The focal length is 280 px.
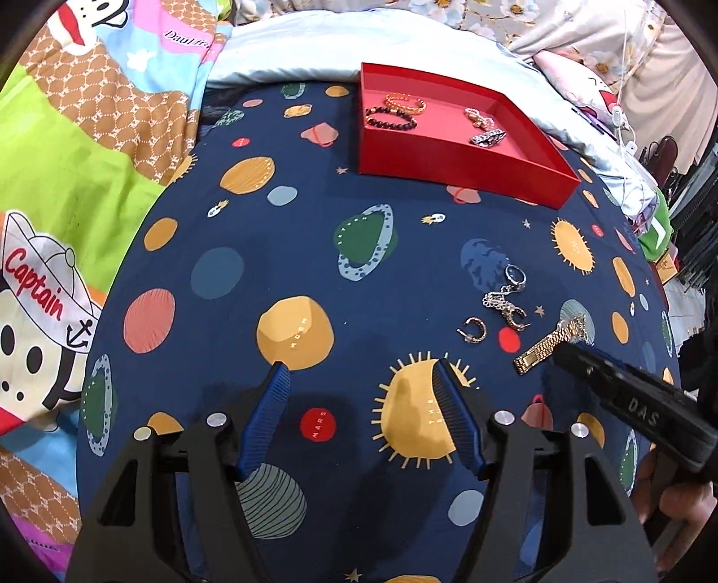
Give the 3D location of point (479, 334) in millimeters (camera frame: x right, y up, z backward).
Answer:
(81, -29, -173)

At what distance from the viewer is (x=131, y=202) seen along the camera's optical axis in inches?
8.65

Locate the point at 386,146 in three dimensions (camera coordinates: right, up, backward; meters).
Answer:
(0.022, 0.119, -0.205)

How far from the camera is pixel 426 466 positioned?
13.0 cm

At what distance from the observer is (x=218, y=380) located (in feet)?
0.459

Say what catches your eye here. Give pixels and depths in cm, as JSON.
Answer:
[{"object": "red box", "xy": [453, 148], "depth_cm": 20.2}]

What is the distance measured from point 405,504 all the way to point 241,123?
401 millimetres

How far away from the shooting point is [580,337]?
179mm

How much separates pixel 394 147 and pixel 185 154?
0.270 m

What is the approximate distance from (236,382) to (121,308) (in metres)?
0.115

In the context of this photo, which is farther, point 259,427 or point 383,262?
point 383,262

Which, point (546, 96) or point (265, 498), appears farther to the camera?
point (546, 96)

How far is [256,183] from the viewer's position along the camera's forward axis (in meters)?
0.218

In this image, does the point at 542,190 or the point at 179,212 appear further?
the point at 542,190

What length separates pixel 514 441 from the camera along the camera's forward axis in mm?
61

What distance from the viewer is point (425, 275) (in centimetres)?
19.0

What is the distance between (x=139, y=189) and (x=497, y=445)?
1.234 ft

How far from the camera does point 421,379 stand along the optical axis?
0.509 feet
